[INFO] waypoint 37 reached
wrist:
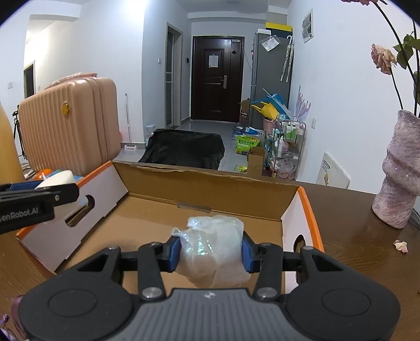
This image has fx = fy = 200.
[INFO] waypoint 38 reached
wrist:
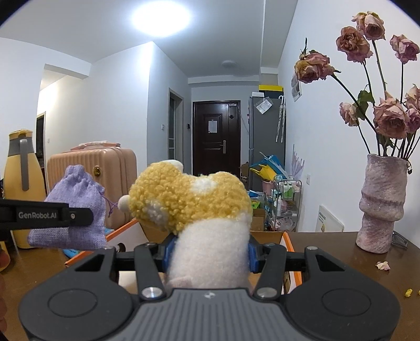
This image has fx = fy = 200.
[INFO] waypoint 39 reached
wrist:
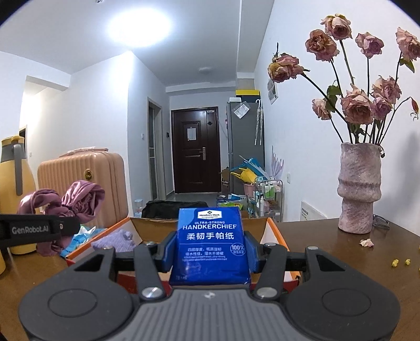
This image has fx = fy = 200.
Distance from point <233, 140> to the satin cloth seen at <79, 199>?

About 2816 mm

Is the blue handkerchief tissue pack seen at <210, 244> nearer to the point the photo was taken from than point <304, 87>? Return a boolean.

True

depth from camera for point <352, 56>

About 502 mm

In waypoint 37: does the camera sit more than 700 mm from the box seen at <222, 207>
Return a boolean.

False

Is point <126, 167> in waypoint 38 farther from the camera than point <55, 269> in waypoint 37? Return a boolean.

True

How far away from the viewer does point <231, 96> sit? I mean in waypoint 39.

About 4228 mm

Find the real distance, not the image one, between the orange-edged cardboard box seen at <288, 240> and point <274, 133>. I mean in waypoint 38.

About 2665 mm

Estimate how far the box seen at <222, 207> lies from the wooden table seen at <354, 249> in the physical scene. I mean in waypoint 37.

About 234 mm

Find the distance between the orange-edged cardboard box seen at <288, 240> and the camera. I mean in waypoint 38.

About 315 mm

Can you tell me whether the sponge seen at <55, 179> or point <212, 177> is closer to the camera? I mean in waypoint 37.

The sponge seen at <55, 179>

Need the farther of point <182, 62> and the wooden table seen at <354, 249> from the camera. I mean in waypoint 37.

Point <182, 62>

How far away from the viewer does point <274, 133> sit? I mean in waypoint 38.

About 2691 mm

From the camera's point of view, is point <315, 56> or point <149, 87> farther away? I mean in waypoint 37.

Point <149, 87>

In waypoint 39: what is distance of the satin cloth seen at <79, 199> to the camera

About 182 mm

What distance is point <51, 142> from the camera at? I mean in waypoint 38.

About 2929 mm

